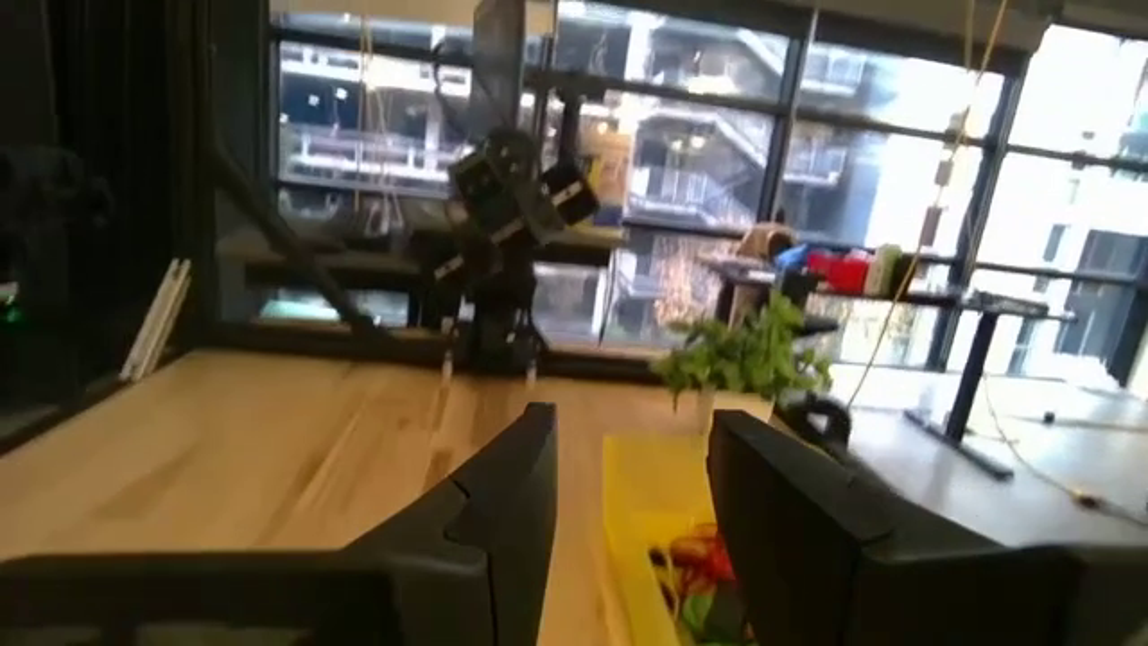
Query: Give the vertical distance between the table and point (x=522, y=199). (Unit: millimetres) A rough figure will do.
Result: Its height is 227 mm.
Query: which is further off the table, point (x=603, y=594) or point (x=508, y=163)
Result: Point (x=508, y=163) is higher.
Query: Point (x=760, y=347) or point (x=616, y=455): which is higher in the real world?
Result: It's point (x=760, y=347).
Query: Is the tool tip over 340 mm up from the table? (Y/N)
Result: N
